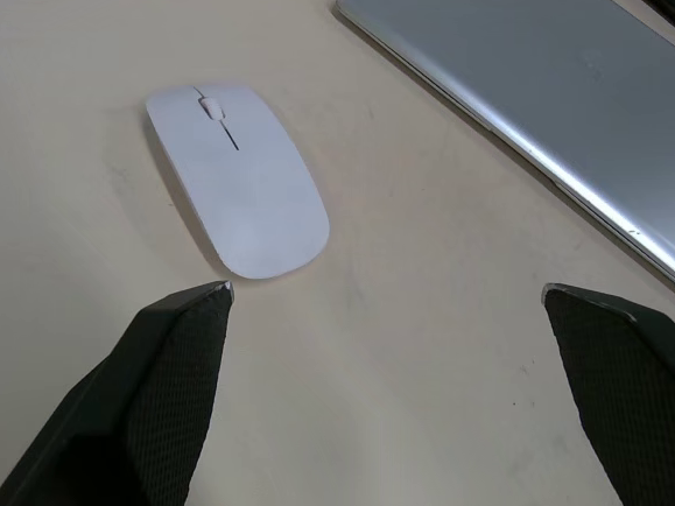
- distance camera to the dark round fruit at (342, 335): Can't see any dark round fruit
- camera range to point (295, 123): 24 centimetres
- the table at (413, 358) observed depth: 19 centimetres
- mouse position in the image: (237, 180)
